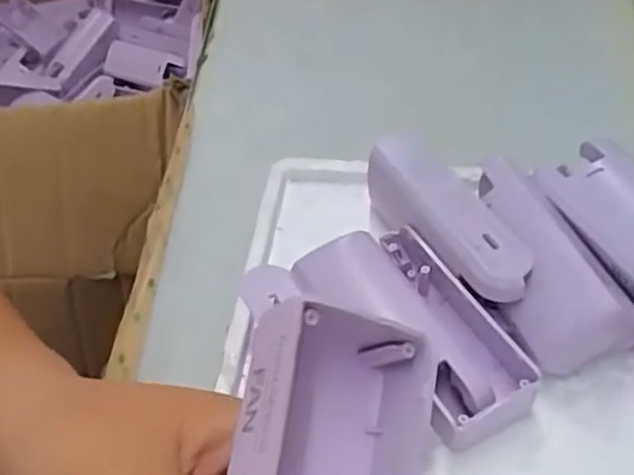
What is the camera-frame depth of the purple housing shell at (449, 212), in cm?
33.3
